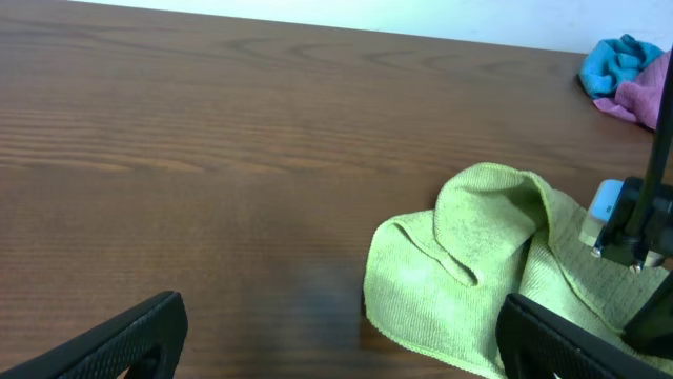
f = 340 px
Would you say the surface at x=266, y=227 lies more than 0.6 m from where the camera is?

no

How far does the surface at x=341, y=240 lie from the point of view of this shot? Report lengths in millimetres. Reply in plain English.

The estimated depth of the surface at x=341, y=240 from the camera is 274 mm.

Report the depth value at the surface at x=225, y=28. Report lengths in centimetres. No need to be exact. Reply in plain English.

Looking through the camera, the surface at x=225, y=28 is about 50 cm away.

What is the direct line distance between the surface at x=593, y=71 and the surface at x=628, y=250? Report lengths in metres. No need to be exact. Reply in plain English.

The distance of the surface at x=593, y=71 from the surface at x=628, y=250 is about 0.51 m.

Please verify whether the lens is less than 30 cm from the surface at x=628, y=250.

yes

